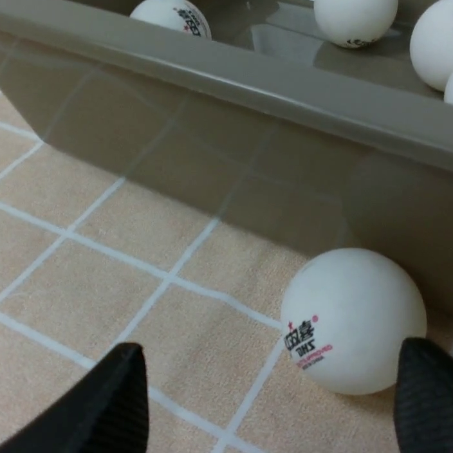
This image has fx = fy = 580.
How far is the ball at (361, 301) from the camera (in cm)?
15.9
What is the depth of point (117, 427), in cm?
9.8
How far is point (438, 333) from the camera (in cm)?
18.5
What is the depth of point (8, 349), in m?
0.189
